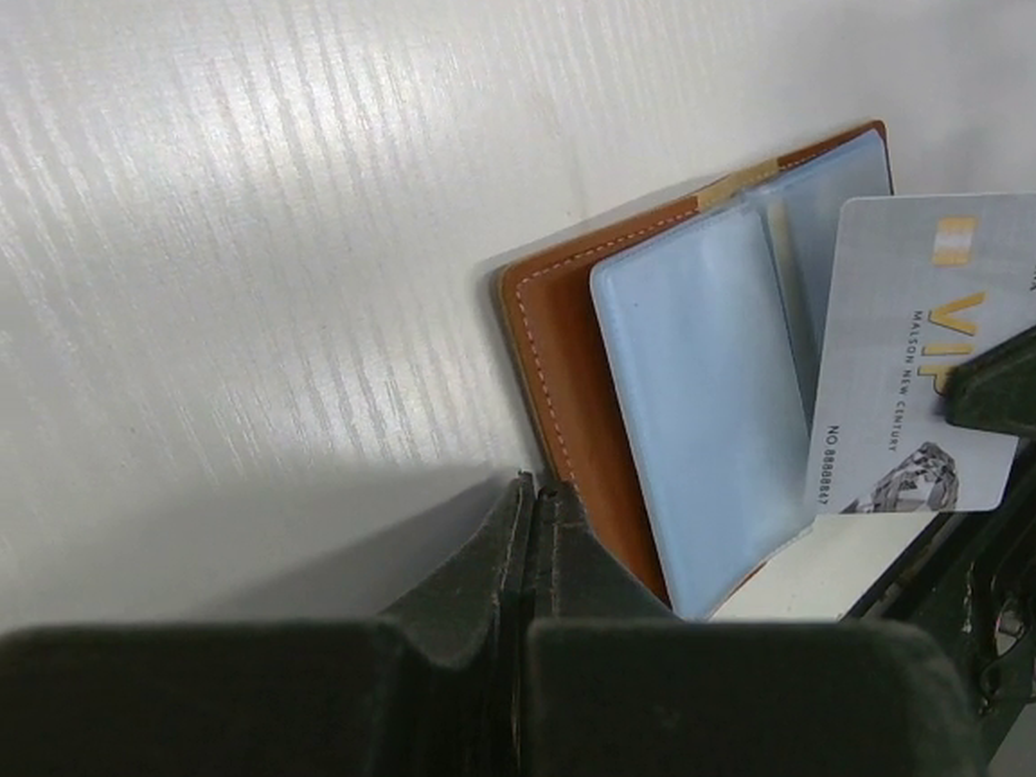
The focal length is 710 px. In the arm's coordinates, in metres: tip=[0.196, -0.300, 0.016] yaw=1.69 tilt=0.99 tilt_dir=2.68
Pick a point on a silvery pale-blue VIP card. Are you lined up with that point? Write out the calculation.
Silvery pale-blue VIP card: pixel (937, 276)
Going straight down, the gripper lands at: (528, 493)
Gap right in the image ≈ 0.083 m
Gap up in the image ≈ 0.048 m
Image right, in the arm's axes = (cos(yaw), sin(yaw)) = (cos(1.69), sin(1.69)) = (-0.119, 0.993)
Image up, in the arm's axes = (-sin(yaw), cos(yaw)) = (-0.993, -0.119)
Move = gap right · image right + gap up · image up = 0.083 · (-0.119, 0.993) + 0.048 · (-0.993, -0.119) = (-0.058, 0.077) m
Goal = tip + move = (0.196, -0.300) + (-0.058, 0.077) = (0.138, -0.223) m
Distance to move = √((-0.058)² + 0.077²) = 0.096 m
Lined up (within 0.02 m)? 0.096 ≥ 0.02, so no
